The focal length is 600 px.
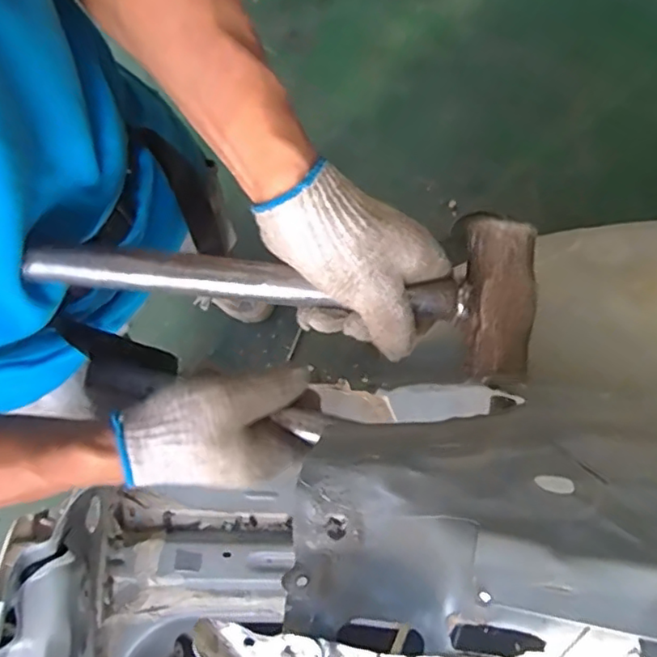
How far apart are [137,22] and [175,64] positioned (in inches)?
1.25

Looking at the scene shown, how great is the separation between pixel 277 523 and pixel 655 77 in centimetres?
145.2

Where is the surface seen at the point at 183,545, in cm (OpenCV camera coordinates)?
(-20.0, 29.9, 82.4)

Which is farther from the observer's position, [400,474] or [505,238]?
[505,238]

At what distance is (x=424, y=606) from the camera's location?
0.902 ft

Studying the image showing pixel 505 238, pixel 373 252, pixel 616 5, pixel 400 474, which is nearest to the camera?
pixel 400 474

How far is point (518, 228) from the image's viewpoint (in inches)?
15.19

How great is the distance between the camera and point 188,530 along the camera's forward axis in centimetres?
84.0

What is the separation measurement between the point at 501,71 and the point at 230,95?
132.5 centimetres

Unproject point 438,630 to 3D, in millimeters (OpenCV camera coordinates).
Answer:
(49, 134, 265)

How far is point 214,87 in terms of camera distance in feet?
1.143

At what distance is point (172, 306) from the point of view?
1.324 metres

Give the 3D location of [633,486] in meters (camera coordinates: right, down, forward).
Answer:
(0.150, 0.077, 0.293)

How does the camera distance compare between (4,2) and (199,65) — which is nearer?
(4,2)

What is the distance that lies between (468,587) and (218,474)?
0.186 m

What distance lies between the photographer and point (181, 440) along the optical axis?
380mm

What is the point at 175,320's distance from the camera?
132.2cm

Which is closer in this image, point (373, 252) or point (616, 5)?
point (373, 252)

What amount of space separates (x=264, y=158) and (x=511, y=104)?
132.1 cm

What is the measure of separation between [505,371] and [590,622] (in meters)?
0.170

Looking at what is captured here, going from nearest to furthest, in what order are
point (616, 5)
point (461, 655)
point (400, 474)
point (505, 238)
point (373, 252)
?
point (461, 655)
point (400, 474)
point (373, 252)
point (505, 238)
point (616, 5)

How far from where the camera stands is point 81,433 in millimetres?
383

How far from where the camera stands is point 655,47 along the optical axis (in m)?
1.535
